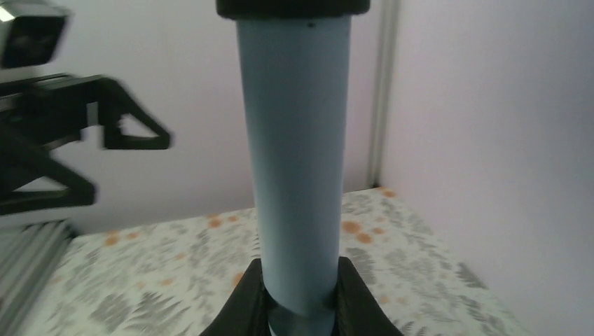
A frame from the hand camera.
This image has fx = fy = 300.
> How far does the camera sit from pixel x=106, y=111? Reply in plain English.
It's 27.1 centimeters away.
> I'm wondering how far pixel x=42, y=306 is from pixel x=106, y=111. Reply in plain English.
The distance is about 40.6 centimeters.
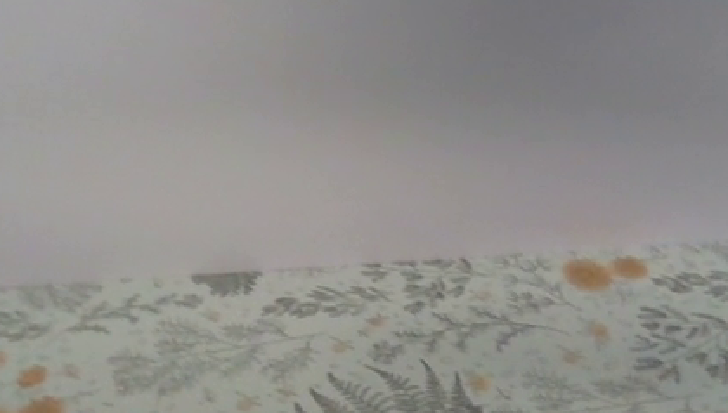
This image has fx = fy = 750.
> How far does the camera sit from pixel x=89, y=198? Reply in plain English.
It's 57.6 centimeters away.
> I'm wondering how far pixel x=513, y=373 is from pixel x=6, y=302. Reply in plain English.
The distance is about 41.4 centimeters.
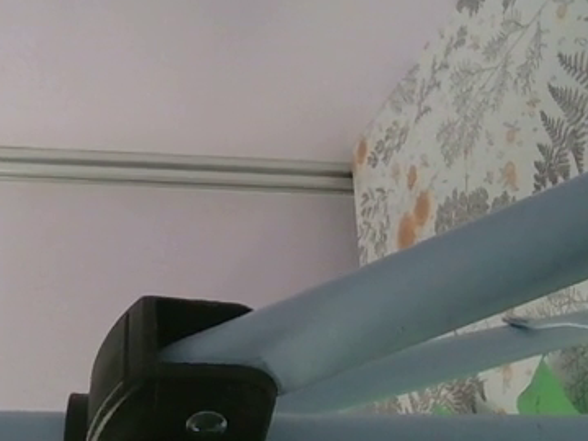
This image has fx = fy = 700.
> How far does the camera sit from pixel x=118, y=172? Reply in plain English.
It's 80.6 centimeters away.
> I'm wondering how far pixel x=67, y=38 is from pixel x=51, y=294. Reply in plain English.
The distance is about 28.9 centimeters.
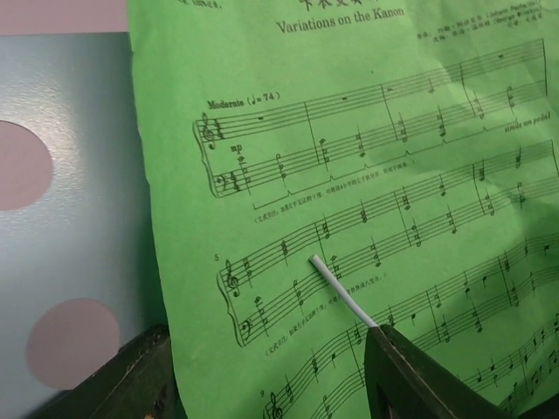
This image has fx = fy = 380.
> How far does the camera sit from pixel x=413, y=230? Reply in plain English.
It's 15.0 centimeters away.
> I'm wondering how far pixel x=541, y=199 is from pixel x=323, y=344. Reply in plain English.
The distance is about 12.2 centimeters.
